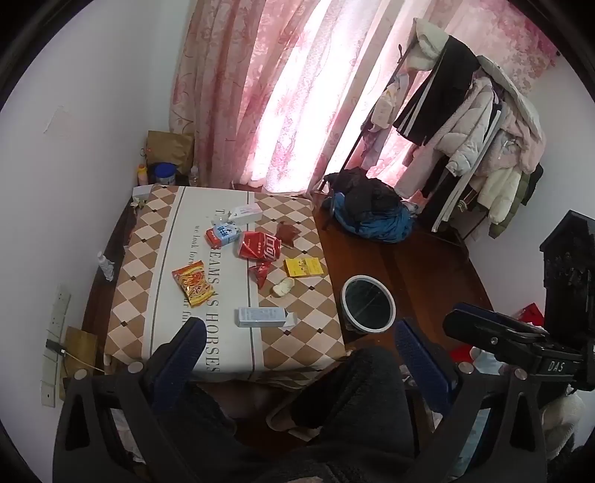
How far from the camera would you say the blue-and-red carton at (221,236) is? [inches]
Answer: Looking through the camera, the blue-and-red carton at (221,236) is about 22.1 in away.
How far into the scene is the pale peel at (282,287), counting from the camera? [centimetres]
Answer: Measured from the camera, the pale peel at (282,287) is 55.6 cm away.
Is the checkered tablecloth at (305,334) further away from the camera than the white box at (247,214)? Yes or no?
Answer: no
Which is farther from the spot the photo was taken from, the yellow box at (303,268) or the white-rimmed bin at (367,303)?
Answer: For the yellow box at (303,268) versus the white-rimmed bin at (367,303), the deeper object is the white-rimmed bin.
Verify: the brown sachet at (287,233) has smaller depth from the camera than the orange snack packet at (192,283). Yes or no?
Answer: no
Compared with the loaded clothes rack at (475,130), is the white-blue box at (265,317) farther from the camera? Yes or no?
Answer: no
